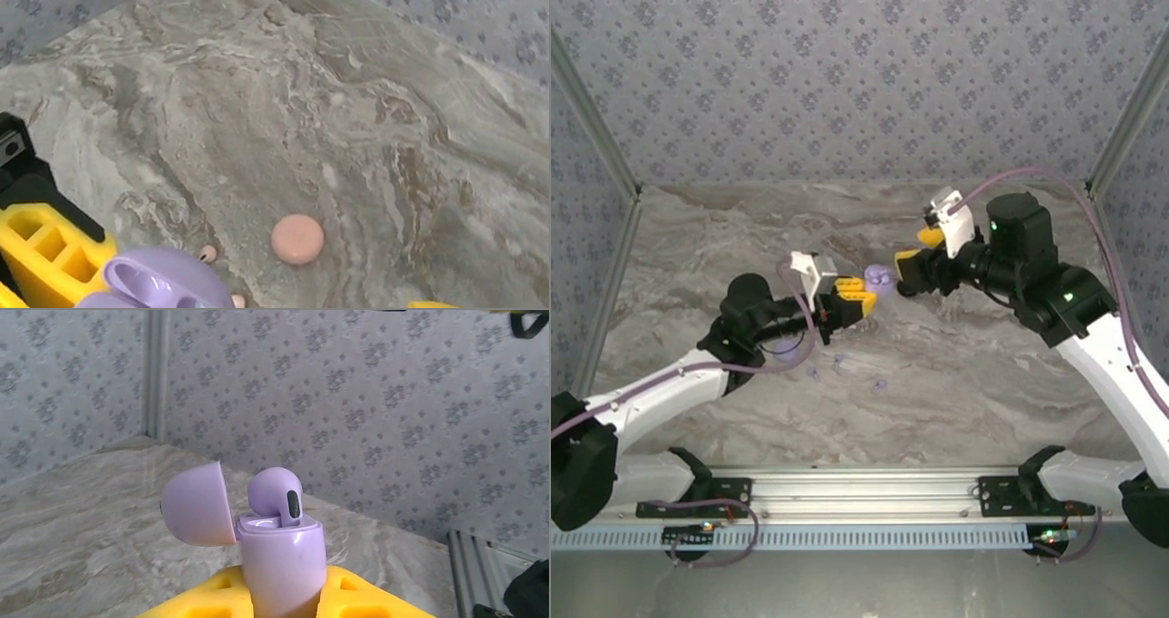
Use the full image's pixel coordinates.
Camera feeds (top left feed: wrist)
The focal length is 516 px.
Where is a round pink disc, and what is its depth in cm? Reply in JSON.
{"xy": [299, 238], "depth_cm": 48.0}
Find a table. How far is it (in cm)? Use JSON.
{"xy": [431, 148], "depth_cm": 55.9}
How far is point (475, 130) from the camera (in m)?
0.569
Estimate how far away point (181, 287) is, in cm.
15.4
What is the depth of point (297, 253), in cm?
47.2
